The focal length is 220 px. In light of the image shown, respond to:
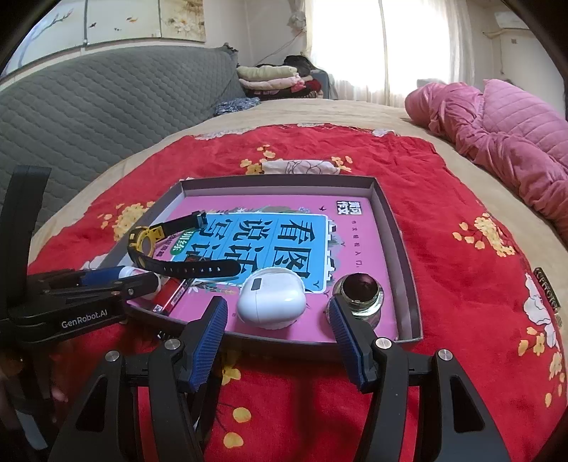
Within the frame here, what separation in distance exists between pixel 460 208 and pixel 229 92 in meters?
1.65

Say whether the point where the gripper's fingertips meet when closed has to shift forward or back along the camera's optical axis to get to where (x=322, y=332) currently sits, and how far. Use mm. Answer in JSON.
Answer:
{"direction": "forward", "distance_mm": 21}

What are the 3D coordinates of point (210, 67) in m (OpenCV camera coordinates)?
(-0.477, -1.213, 1.088)

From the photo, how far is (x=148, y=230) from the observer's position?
0.720 feet

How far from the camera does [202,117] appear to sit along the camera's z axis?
1.10 m

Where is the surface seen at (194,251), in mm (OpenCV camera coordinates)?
(-95, 8, 232)

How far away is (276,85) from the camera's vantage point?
1.47 meters

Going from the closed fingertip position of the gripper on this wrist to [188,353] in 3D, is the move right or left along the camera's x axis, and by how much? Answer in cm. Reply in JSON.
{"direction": "left", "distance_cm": 3.5}

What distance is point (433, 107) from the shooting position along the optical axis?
1.894 feet

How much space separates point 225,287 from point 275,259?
5.5 centimetres

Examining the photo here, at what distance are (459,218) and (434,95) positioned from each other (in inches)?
30.68

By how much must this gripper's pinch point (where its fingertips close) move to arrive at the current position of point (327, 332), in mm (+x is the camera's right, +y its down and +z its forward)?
(34, 29, 20)

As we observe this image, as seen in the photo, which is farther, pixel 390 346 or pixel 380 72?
pixel 380 72

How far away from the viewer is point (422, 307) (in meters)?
0.15

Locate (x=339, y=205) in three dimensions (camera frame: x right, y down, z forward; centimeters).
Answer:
(7.6, -4.9, 27.2)

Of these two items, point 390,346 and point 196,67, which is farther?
point 196,67

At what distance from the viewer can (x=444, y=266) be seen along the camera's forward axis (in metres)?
0.18

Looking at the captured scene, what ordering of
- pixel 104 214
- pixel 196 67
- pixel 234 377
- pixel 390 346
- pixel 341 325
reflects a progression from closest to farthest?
1. pixel 390 346
2. pixel 341 325
3. pixel 234 377
4. pixel 104 214
5. pixel 196 67

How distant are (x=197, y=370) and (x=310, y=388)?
0.312 feet

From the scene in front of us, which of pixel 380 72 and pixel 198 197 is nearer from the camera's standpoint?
pixel 198 197

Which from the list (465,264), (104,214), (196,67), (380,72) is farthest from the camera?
(380,72)

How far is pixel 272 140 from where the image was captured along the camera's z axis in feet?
1.62

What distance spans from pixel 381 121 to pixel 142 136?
1.04 meters

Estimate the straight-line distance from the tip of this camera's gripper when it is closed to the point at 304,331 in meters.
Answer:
0.04

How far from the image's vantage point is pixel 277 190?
0.30 m

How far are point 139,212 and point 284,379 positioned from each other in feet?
1.12

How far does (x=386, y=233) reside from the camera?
207 millimetres
